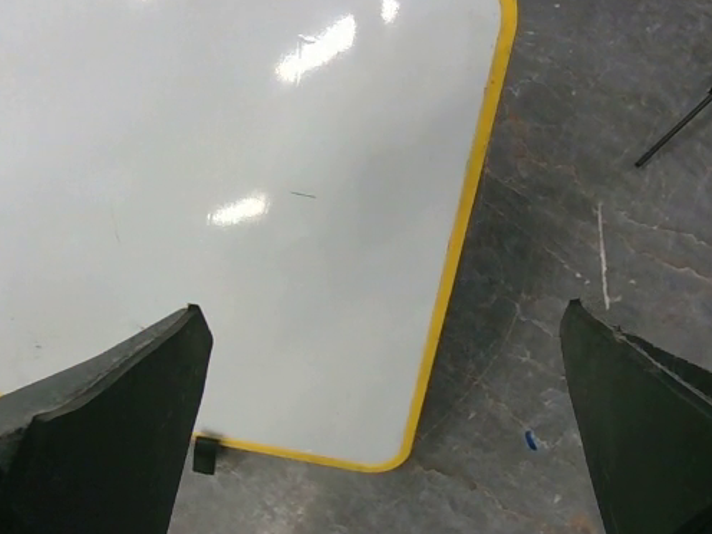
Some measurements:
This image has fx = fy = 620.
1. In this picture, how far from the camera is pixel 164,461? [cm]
12.2 centimeters
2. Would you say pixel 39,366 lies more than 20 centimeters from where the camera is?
Yes
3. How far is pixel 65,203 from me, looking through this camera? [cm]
28.8 centimeters
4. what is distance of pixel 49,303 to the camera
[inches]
12.8 inches
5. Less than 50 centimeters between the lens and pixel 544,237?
Yes
